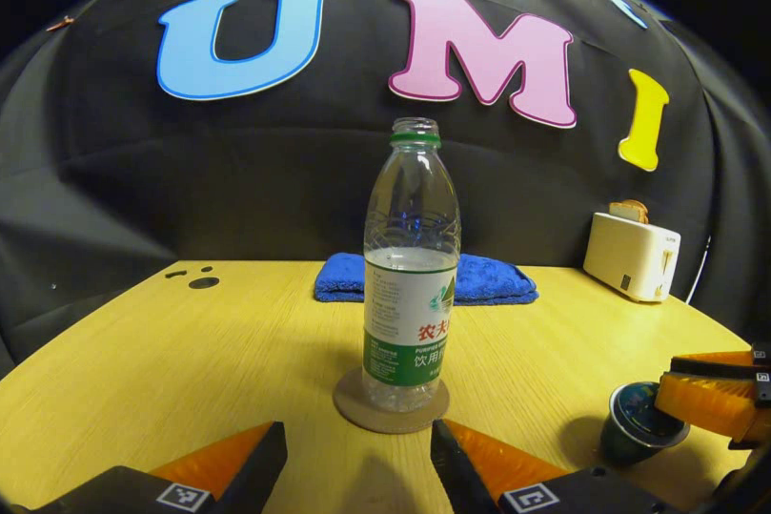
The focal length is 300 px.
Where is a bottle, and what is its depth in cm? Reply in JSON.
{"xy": [414, 228], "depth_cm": 16.4}
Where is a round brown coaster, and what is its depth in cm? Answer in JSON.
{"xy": [367, 417], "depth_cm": 21.2}
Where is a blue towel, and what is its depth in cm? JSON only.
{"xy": [490, 283], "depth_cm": 42.2}
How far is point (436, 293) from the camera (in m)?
0.177
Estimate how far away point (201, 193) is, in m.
0.452
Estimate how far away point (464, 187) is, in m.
0.473
